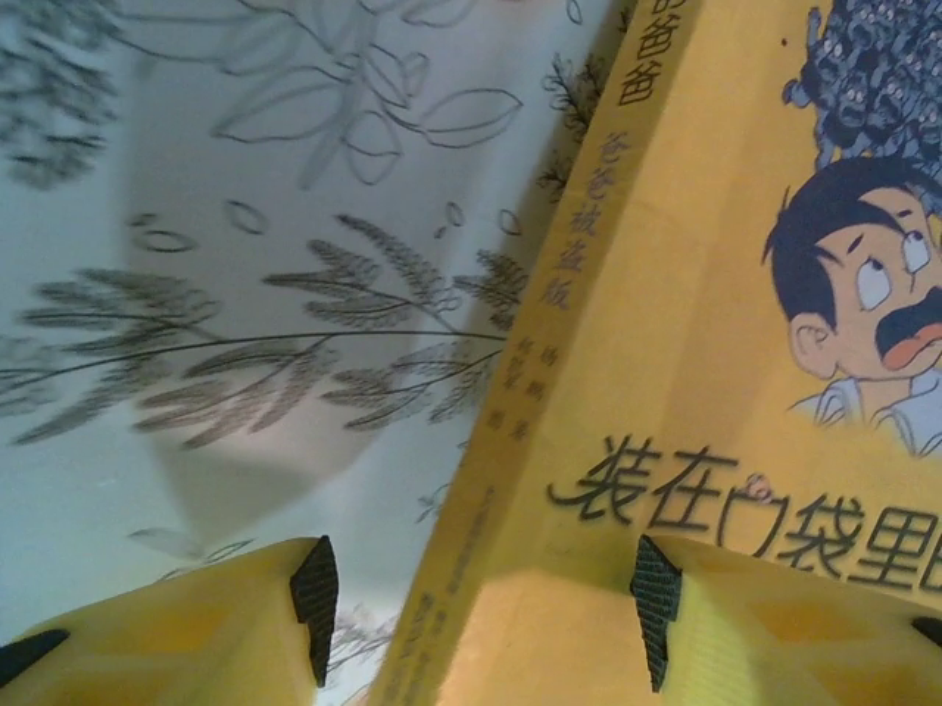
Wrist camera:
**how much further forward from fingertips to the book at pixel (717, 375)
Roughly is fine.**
Roughly 0.02 metres

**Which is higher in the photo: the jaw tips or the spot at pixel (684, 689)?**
The jaw tips

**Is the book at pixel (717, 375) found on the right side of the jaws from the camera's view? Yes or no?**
Yes

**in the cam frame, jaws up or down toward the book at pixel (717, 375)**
Up

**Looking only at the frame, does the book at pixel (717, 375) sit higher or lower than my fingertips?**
Higher

